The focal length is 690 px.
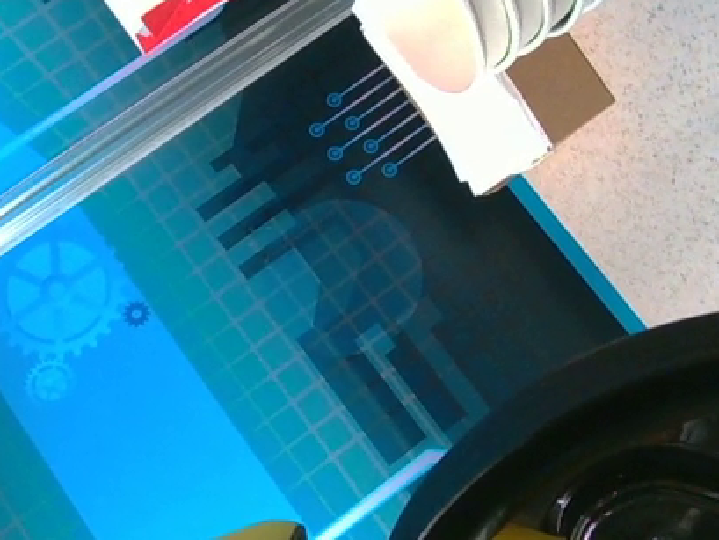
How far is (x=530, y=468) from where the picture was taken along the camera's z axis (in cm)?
7.2

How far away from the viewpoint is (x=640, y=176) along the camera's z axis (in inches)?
20.88

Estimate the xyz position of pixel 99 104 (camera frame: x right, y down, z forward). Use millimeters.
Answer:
(-286, -182, 769)

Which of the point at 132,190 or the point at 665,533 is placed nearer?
the point at 665,533

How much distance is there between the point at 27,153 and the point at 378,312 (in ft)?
1.397

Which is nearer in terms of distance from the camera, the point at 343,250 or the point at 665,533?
the point at 665,533

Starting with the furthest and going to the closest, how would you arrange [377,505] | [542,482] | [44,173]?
[44,173]
[377,505]
[542,482]

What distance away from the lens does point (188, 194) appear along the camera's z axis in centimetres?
81.7

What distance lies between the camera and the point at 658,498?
0.290ft

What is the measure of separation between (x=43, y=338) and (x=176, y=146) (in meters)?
0.270

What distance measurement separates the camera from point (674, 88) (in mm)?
436

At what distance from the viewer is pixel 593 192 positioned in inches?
24.20

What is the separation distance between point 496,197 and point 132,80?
0.429 metres

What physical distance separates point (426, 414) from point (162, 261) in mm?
348

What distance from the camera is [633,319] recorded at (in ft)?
2.416

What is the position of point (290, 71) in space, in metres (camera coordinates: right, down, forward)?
(-0.083, -0.241, 0.848)

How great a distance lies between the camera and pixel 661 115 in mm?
462

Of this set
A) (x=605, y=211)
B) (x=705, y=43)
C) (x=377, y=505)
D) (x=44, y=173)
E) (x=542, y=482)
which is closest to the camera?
(x=542, y=482)

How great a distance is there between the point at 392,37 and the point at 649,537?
255 millimetres

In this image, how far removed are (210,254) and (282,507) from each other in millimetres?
296

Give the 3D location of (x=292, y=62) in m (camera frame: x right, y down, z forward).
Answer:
(-0.081, -0.252, 0.850)

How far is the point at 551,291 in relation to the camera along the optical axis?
779mm

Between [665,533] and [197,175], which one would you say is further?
[197,175]
